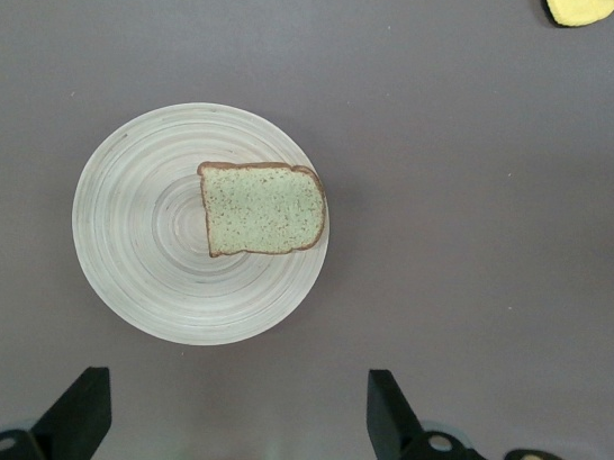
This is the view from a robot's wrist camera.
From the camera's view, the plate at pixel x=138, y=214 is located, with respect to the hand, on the left.
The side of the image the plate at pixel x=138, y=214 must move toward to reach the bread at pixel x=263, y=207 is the right.
